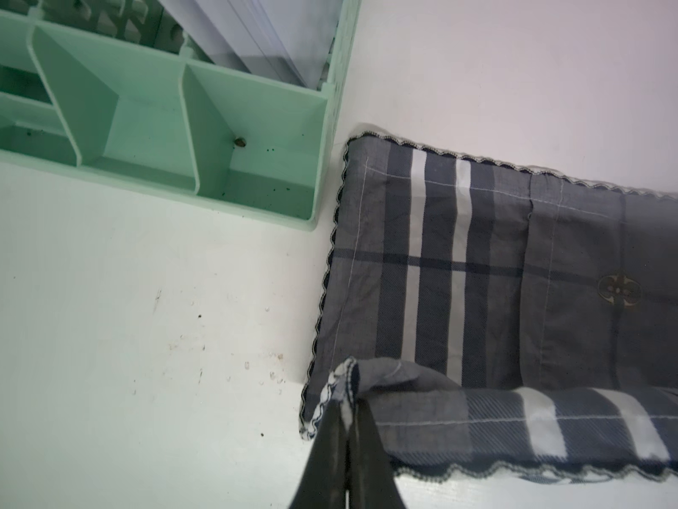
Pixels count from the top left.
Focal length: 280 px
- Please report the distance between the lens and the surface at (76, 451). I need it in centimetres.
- Maybe 23.2 cm.
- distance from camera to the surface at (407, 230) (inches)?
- Estimated at 9.7 in.
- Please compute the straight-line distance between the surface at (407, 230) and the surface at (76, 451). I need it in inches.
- Just about 12.2 in.
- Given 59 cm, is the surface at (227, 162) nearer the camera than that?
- Yes
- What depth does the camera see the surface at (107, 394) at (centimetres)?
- Roughly 23.5 cm.
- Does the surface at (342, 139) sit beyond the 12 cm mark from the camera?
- Yes
